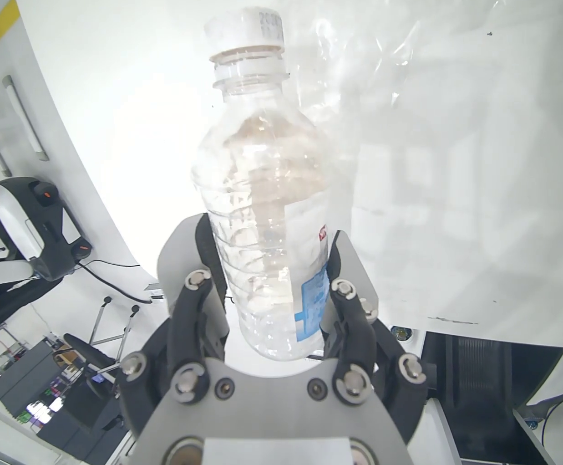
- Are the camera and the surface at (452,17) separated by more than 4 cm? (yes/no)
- yes
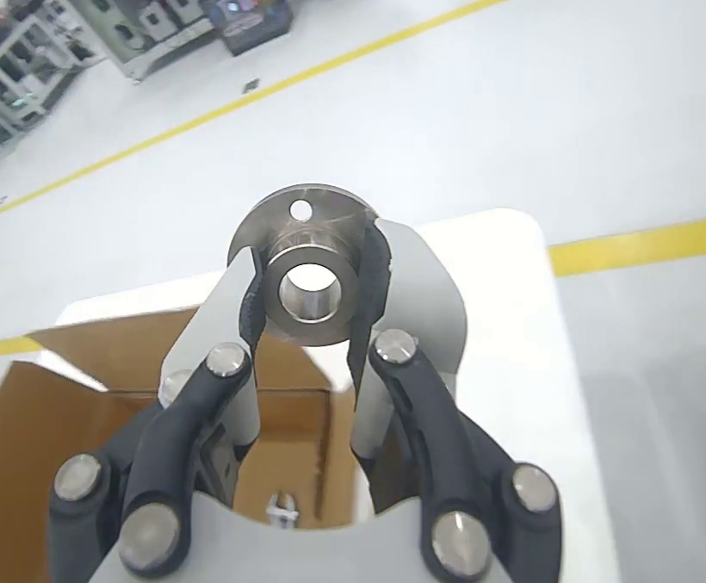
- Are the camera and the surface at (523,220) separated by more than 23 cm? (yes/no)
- yes
